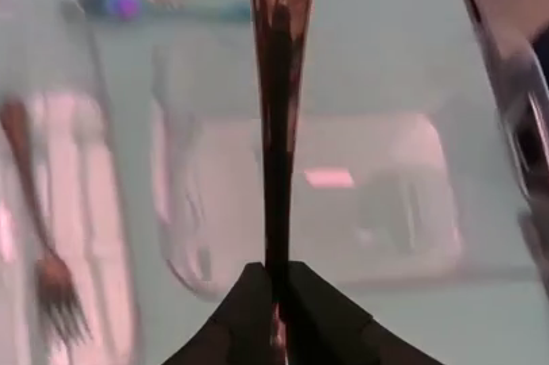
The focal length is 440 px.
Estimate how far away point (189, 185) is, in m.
0.365
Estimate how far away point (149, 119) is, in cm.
37.6
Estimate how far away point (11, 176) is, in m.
0.350
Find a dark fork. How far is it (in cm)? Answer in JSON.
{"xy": [61, 314], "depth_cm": 32.5}
